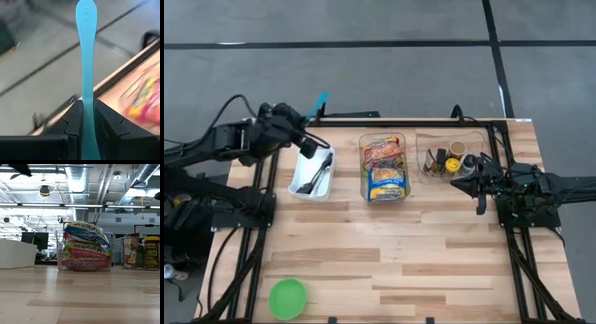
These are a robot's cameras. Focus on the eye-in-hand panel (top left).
In the left-right direction, how far is the slim blue utensil at (86,53) from the fingers?
left: 2 mm
Approach-axis distance from fingertips to the slim blue utensil at (86,53), please.
16 mm
